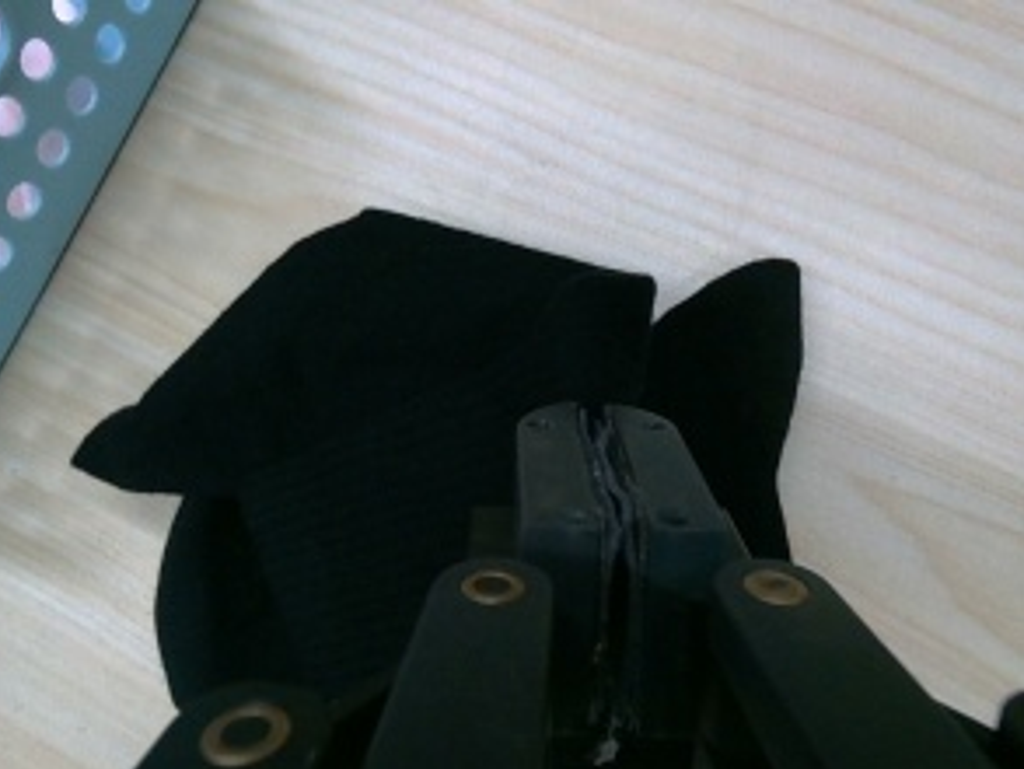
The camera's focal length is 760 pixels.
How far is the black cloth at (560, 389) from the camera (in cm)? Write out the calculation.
Actual size: about 15.9 cm
Opposite edges: (182, 505), (798, 317)
Apparent size = sqrt((798 - 182)^2 + (505 - 317)^2) = 644 px
Distance = focal length * actual size / apparent size = 760 * 15.9 / 644 = 18.8 cm
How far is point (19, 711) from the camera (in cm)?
19.4
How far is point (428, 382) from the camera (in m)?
0.186
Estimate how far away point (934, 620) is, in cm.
17.6
